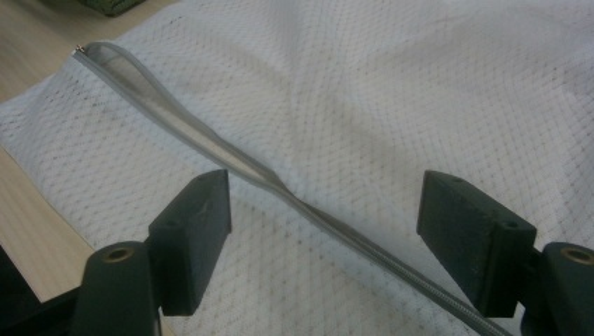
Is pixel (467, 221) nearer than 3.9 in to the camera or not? yep
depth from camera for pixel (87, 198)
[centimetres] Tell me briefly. Relative to the camera, pixel (87, 198) sits at a depth of 17.5 cm.
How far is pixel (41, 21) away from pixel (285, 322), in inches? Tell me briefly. distance from pixel (41, 21) to pixel (285, 322) is roughly 13.0 in
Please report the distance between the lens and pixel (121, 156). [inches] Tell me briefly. The distance between the lens and pixel (121, 156) is 7.4 in.
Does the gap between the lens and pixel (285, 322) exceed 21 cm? nope
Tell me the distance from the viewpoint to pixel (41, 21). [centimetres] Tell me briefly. Seen from the camera, pixel (41, 21) lies at a depth of 27.1 cm.
